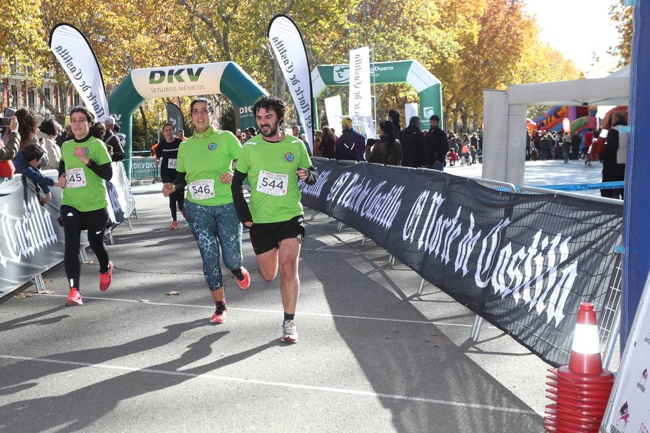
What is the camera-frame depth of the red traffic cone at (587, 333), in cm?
351.4
